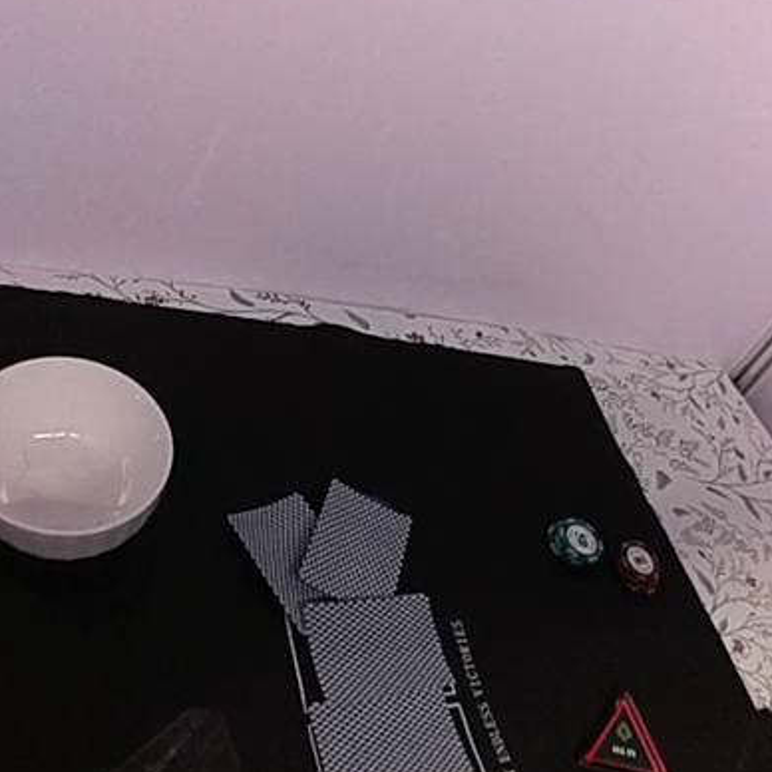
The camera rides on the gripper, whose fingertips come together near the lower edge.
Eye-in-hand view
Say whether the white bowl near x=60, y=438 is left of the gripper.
Yes.
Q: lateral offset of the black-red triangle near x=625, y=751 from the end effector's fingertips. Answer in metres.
Right: 0.092 metres.
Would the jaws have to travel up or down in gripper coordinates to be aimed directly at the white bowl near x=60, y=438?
Down.
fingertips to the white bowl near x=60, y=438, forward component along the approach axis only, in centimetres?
Approx. 23.2 centimetres.
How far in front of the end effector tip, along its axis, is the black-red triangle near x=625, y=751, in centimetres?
Approx. 20.5 centimetres.
